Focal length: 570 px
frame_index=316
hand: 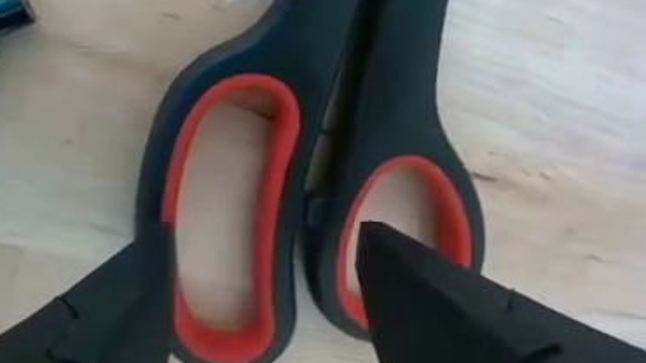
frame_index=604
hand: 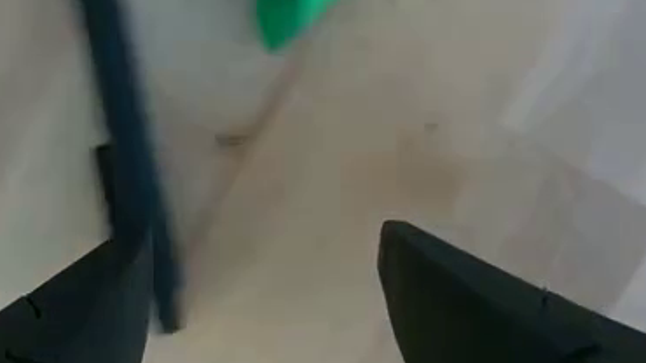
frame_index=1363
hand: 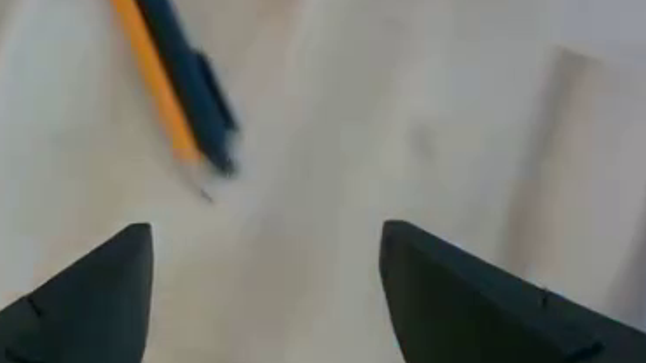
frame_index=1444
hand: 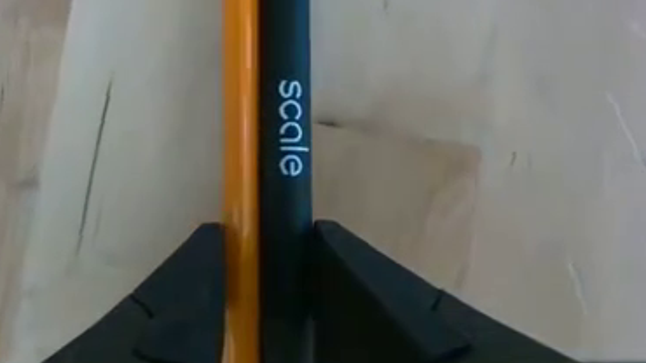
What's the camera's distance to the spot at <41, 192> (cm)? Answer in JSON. {"result_cm": 11.1}
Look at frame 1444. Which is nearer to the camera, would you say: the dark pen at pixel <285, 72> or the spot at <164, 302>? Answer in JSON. {"result": "spot at <164, 302>"}
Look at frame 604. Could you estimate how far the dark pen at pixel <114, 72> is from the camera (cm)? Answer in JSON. {"result_cm": 11.3}
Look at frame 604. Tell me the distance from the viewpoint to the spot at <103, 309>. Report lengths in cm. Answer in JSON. {"result_cm": 6.9}
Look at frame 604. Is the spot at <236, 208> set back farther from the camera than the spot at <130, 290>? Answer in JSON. {"result": true}
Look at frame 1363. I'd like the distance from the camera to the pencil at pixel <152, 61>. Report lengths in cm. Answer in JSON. {"result_cm": 17.5}
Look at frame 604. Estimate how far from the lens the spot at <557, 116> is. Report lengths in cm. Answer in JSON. {"result_cm": 13.2}
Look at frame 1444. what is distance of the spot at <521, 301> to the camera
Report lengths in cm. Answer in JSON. {"result_cm": 11.6}
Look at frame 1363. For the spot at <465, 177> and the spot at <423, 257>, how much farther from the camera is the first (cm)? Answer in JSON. {"result_cm": 10.1}
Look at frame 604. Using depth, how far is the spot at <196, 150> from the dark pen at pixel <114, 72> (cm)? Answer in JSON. {"result_cm": 2.4}
